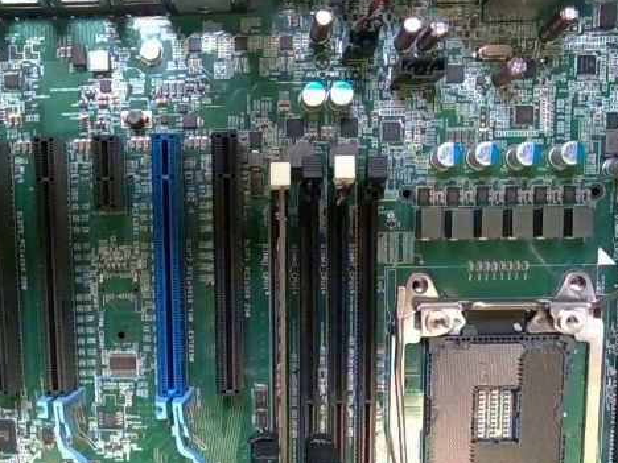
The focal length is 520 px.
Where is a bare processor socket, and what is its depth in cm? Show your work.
Location: (505, 397)
Edges: (395, 383), (599, 393)
Span in pixels = sqrt((599 - 395)^2 + (393 - 383)^2) = 204 px
Physical span: about 7.5 cm
Distance from the camera = focal length * physical span / span in pixels = 520 * 7.5 / 204 = 19.1 cm
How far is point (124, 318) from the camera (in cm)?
18.7
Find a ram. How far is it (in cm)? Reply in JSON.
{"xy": [283, 317], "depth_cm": 18.4}
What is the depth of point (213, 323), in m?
0.19
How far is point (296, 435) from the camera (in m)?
0.19
